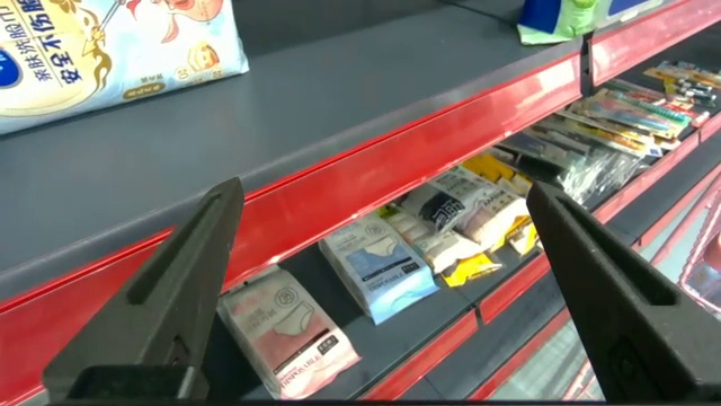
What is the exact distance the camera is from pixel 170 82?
244 millimetres

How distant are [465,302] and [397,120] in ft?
1.469

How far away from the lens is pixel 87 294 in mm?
169

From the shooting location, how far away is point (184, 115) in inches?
9.10

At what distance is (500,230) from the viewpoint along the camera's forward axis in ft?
2.092

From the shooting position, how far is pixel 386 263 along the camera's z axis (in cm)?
59.3

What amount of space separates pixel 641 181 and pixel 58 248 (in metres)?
0.954

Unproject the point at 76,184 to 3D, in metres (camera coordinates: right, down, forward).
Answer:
(-0.145, -0.012, 0.191)

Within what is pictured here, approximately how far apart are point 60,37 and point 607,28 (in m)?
0.392

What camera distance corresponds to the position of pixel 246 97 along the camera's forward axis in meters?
0.246

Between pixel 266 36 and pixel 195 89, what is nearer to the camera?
pixel 195 89

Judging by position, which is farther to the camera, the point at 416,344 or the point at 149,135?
the point at 416,344

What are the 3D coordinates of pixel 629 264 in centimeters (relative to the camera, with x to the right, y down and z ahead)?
(6.7, 1.4, 9.1)

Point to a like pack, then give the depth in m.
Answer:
[101,56], 0.212 m

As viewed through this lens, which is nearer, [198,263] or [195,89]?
[198,263]

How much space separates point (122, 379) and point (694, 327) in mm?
108

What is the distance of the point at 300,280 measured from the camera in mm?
611

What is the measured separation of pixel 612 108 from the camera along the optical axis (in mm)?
943
